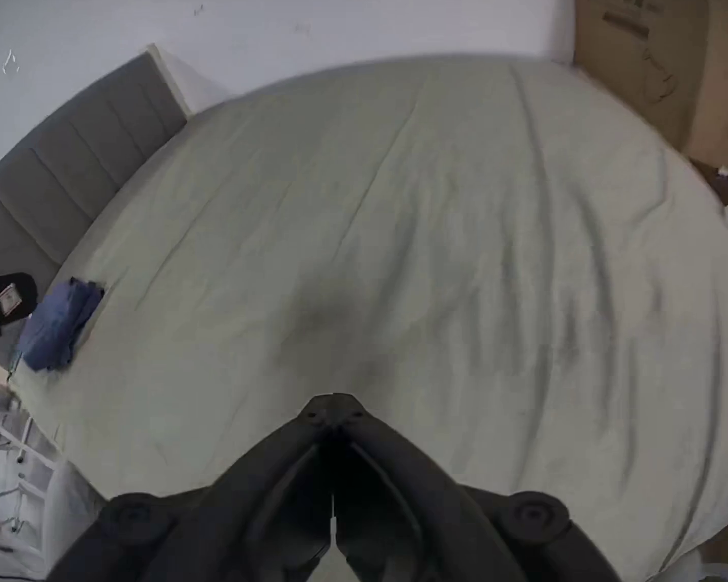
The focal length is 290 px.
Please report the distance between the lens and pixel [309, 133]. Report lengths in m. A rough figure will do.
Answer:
0.48 meters
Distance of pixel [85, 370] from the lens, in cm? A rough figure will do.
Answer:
27 centimeters
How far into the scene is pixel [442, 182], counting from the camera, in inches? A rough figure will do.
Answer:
13 inches
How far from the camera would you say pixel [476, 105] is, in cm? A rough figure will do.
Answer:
44 centimeters
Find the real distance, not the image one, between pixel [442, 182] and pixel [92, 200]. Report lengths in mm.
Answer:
919 millimeters
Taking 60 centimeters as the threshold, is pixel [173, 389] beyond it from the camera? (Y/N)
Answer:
N
